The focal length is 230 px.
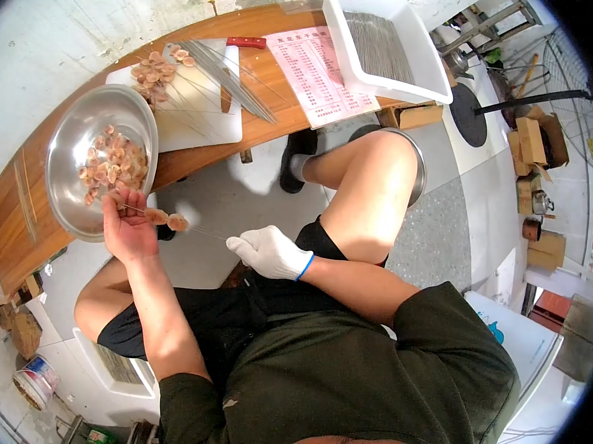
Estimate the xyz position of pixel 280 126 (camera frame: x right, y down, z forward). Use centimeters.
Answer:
(-3.2, -21.2, 47.5)

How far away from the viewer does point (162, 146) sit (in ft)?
1.35

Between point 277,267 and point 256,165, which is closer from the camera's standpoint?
point 277,267

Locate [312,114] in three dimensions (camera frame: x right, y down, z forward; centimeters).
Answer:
(4.0, -25.0, 48.8)

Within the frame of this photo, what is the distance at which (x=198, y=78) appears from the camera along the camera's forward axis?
1.359 ft

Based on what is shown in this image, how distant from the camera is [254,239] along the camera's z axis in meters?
0.37

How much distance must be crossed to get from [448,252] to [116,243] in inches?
51.98

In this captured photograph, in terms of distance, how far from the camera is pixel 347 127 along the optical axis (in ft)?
2.68

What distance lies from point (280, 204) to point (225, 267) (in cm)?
28.5

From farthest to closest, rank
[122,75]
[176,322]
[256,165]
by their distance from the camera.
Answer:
[256,165]
[122,75]
[176,322]

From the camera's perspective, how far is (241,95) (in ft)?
1.46

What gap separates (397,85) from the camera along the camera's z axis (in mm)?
401

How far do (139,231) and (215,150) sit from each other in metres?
0.25

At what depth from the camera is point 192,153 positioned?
0.44m

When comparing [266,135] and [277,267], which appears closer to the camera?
[277,267]

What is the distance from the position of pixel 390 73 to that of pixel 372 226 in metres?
0.48

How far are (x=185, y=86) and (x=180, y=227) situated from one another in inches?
13.55

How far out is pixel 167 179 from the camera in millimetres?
437

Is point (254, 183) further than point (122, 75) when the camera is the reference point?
Yes

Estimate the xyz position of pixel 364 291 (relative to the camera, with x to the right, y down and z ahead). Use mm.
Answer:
(109, 109, 341)

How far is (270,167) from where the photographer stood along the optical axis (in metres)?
0.78

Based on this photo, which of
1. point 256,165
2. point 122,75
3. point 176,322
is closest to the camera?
point 176,322

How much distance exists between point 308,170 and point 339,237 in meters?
0.27
